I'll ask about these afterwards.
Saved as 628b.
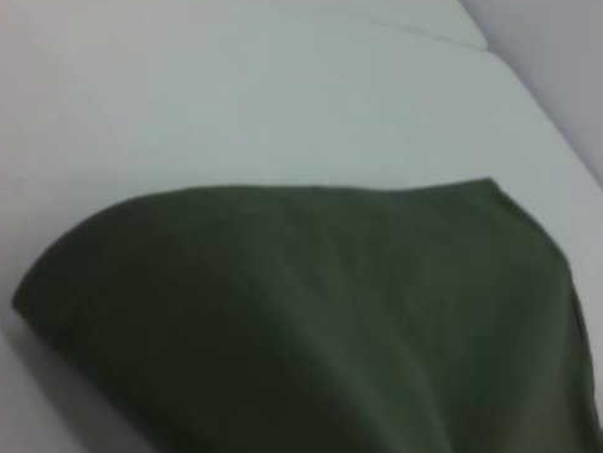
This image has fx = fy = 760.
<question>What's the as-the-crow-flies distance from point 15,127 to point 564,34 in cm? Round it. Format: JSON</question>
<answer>{"answer_cm": 61}</answer>
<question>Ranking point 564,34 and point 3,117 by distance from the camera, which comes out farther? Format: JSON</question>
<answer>{"answer": "point 564,34"}</answer>
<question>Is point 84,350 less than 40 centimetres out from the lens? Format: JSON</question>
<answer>{"answer": true}</answer>
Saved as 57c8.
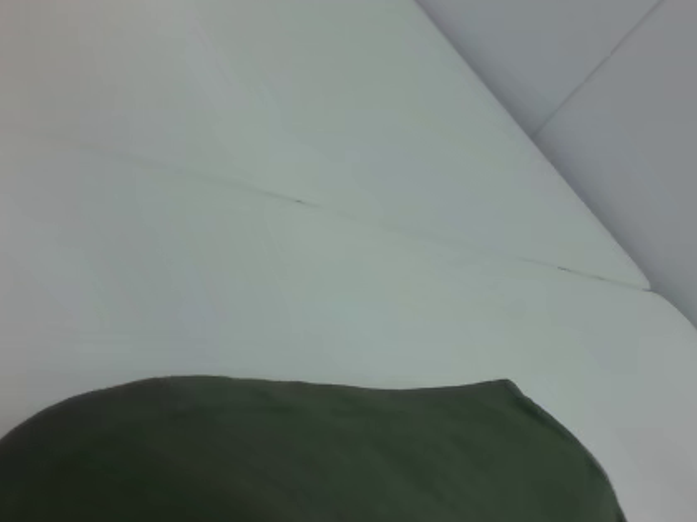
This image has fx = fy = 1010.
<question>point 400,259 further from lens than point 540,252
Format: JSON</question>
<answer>{"answer": false}</answer>
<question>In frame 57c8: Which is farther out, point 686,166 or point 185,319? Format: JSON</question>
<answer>{"answer": "point 686,166"}</answer>
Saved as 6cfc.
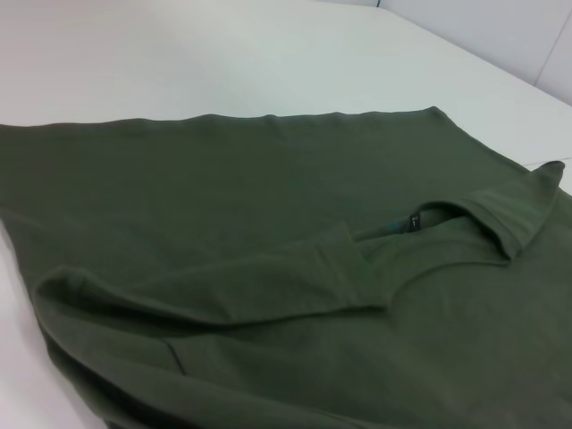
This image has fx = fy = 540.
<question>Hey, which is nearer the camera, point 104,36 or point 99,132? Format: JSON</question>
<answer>{"answer": "point 99,132"}</answer>
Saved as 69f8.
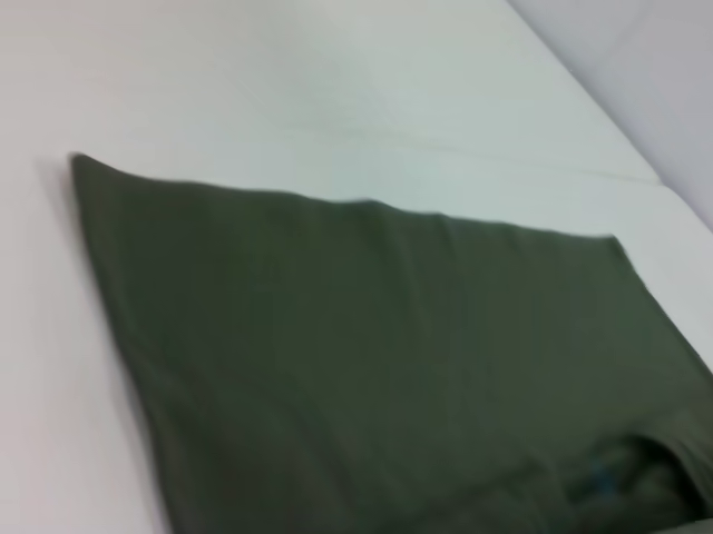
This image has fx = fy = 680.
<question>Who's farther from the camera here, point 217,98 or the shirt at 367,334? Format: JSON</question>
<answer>{"answer": "point 217,98"}</answer>
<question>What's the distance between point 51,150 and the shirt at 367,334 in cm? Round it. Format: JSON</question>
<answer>{"answer_cm": 19}</answer>
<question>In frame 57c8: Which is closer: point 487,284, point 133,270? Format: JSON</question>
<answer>{"answer": "point 133,270"}</answer>
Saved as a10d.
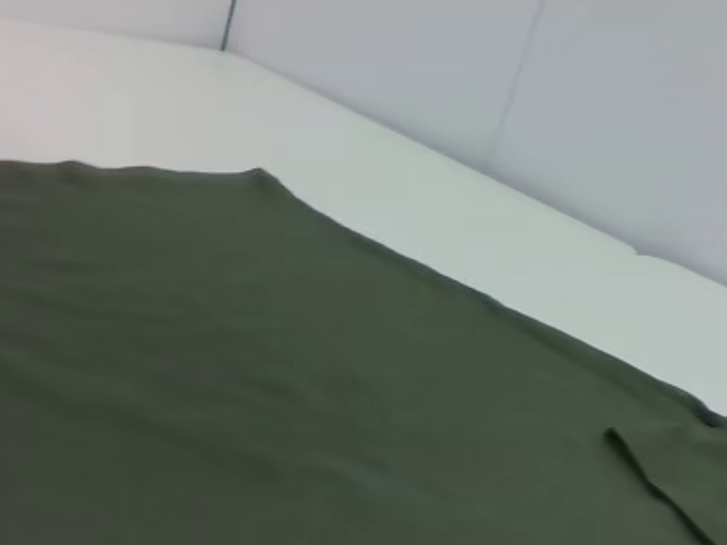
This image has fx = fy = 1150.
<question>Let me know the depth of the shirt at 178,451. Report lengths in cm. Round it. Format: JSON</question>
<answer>{"answer_cm": 44}</answer>
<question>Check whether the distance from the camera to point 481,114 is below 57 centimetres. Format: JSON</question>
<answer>{"answer": false}</answer>
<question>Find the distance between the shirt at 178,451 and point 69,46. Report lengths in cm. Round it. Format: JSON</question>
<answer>{"answer_cm": 75}</answer>
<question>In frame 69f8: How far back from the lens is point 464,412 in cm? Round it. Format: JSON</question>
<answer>{"answer_cm": 38}</answer>
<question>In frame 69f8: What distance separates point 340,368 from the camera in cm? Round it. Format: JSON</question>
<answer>{"answer_cm": 35}</answer>
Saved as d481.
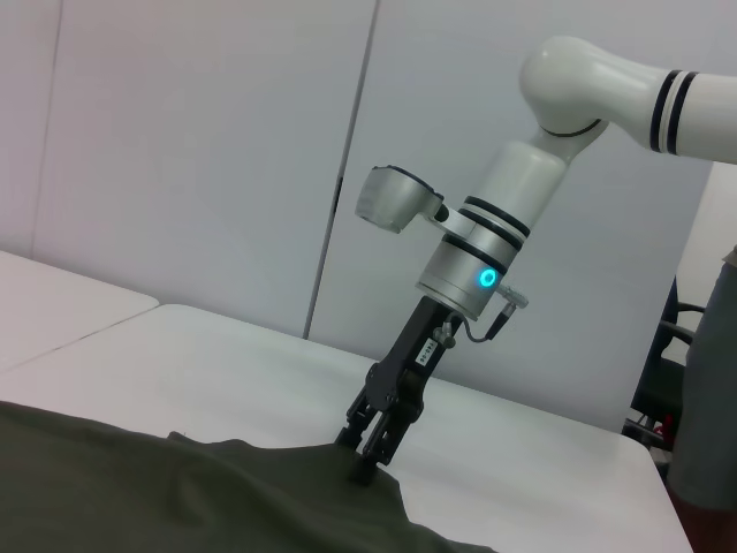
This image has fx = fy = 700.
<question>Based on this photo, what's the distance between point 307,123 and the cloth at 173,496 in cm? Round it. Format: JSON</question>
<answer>{"answer_cm": 50}</answer>
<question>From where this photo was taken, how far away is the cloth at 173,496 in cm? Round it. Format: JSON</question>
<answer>{"answer_cm": 46}</answer>
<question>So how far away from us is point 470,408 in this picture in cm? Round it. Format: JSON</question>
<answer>{"answer_cm": 77}</answer>
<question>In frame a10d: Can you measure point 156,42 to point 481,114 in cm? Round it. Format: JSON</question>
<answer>{"answer_cm": 37}</answer>
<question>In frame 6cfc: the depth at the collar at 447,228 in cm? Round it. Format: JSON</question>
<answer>{"answer_cm": 45}</answer>
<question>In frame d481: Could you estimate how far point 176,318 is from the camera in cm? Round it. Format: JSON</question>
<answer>{"answer_cm": 83}</answer>
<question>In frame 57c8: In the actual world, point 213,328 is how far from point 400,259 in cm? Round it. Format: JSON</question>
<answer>{"answer_cm": 19}</answer>
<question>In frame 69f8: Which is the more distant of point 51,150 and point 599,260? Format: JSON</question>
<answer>{"answer": "point 599,260"}</answer>
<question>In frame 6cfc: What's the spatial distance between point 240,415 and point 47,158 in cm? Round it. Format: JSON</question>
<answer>{"answer_cm": 25}</answer>
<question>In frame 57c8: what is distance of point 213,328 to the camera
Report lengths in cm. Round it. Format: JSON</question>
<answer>{"answer_cm": 38}</answer>
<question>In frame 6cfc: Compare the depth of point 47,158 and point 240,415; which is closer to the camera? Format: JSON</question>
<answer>{"answer": "point 240,415"}</answer>
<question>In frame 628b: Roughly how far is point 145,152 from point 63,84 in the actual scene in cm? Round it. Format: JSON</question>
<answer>{"answer_cm": 4}</answer>
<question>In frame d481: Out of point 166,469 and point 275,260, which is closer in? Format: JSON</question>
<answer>{"answer": "point 166,469"}</answer>
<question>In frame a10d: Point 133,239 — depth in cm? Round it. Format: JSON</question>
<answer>{"answer_cm": 65}</answer>
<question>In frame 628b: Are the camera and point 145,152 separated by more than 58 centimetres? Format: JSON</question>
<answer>{"answer": false}</answer>
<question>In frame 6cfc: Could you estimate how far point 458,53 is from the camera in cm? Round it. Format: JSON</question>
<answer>{"answer_cm": 99}</answer>
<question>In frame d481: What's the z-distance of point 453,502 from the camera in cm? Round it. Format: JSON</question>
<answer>{"answer_cm": 56}</answer>
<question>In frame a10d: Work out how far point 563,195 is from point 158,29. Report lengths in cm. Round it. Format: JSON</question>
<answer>{"answer_cm": 49}</answer>
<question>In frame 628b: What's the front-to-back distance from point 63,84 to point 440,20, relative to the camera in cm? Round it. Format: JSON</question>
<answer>{"answer_cm": 41}</answer>
